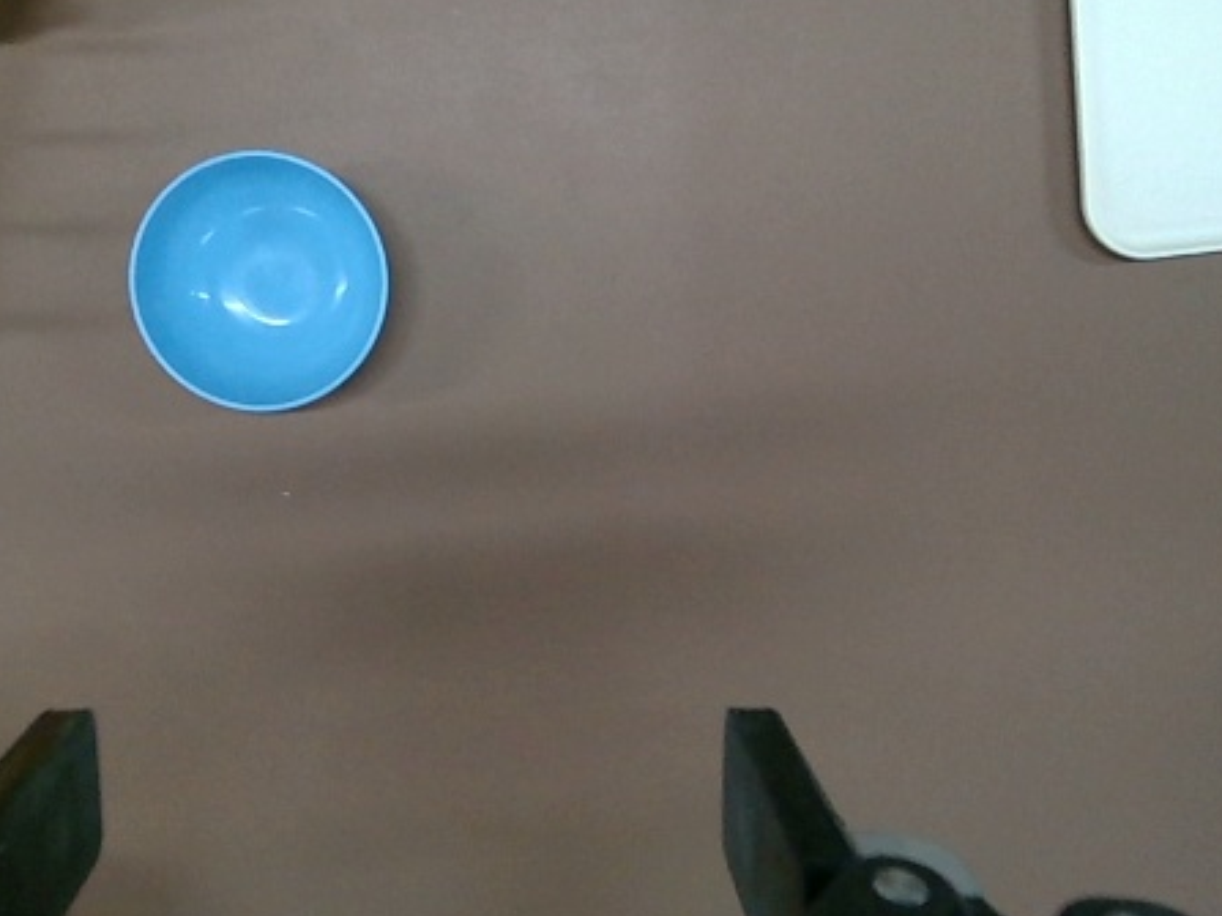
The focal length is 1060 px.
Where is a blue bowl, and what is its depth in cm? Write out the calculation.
Pixel: (258, 277)
Opposite edges: (166, 188), (352, 374)
Size in the image = √((352 − 166)² + (374 − 188)²) = 263 px
Real size ≈ 13.8 cm
Depth = focal length × real size ÷ size in the image = 1060 × 13.8 ÷ 263 = 55.6 cm
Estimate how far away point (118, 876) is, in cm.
62.7
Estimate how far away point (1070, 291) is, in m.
0.583
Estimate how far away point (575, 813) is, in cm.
61.6
